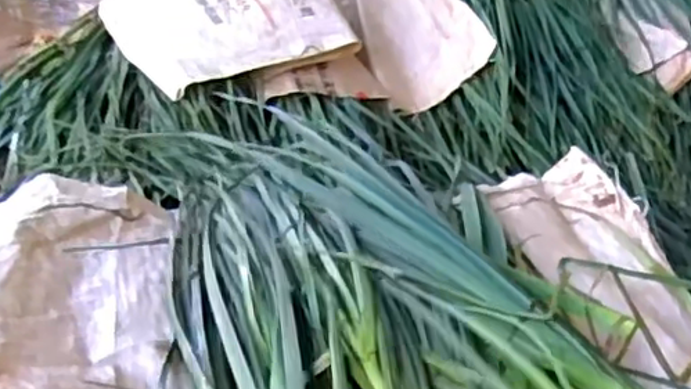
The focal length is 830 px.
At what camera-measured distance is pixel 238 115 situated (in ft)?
4.037

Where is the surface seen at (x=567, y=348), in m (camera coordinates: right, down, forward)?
(0.178, 0.124, 0.655)

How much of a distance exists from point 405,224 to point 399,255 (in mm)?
43

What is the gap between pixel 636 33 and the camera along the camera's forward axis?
1508 mm

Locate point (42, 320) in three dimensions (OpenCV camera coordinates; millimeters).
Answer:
(-244, 102, 709)

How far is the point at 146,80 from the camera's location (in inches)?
50.06

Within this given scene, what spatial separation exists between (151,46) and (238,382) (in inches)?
30.04

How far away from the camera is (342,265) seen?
0.776 metres

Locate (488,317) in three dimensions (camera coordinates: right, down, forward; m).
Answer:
(0.118, 0.102, 0.682)

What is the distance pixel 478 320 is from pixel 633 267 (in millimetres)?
313

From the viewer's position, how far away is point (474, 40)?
1.364m

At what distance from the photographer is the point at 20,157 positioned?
1.338 m

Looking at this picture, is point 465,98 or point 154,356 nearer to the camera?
point 154,356

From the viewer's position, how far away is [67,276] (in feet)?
2.575

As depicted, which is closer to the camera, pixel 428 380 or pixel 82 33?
pixel 428 380

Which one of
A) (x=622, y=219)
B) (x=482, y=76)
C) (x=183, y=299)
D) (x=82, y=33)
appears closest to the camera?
(x=183, y=299)

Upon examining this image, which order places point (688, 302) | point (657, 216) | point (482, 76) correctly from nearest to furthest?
point (688, 302)
point (657, 216)
point (482, 76)

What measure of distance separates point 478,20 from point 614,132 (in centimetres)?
29.2

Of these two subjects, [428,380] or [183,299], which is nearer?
[428,380]

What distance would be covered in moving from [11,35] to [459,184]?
137.3 cm

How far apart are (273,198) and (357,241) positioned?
18.3 centimetres

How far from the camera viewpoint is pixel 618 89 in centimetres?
136.0

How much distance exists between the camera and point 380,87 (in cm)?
137.3
